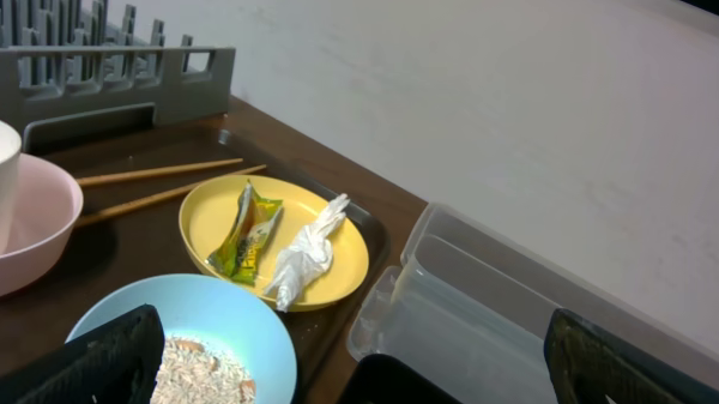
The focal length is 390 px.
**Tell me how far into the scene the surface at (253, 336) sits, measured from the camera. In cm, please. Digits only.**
25.4

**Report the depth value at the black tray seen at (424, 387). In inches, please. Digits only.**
10.5

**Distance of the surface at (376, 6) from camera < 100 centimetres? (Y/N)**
Y

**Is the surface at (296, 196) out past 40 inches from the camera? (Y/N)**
N

